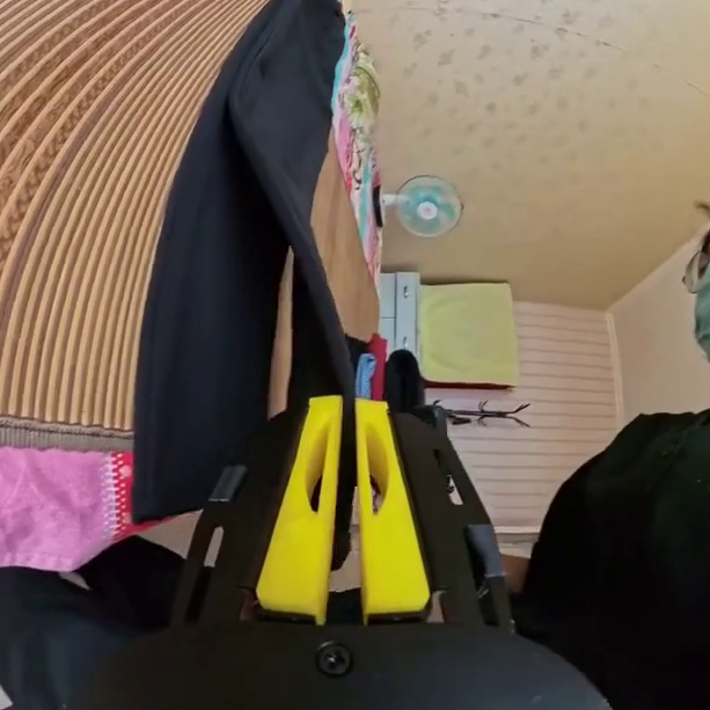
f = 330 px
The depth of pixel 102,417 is 187 millimeters.
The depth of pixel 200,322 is 289 millimeters.
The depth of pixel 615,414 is 2927 millimeters.
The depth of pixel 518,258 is 2704 millimeters.
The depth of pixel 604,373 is 3051 millimeters.
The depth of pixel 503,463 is 3000 millimeters.
